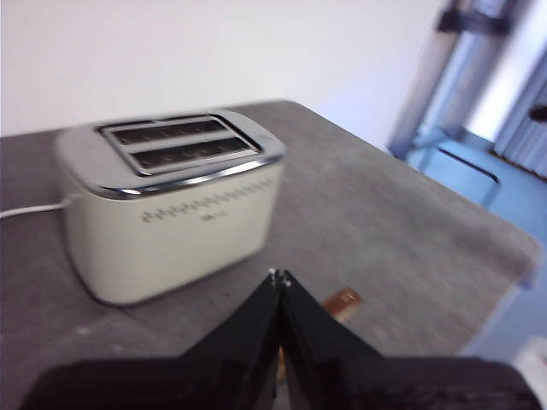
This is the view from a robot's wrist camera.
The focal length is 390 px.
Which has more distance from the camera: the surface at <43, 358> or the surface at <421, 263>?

The surface at <421, 263>.

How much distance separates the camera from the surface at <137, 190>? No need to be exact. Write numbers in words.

Thirty-seven centimetres.

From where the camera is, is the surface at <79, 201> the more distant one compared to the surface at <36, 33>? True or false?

False.

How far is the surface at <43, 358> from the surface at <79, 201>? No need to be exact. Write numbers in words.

Seventeen centimetres.

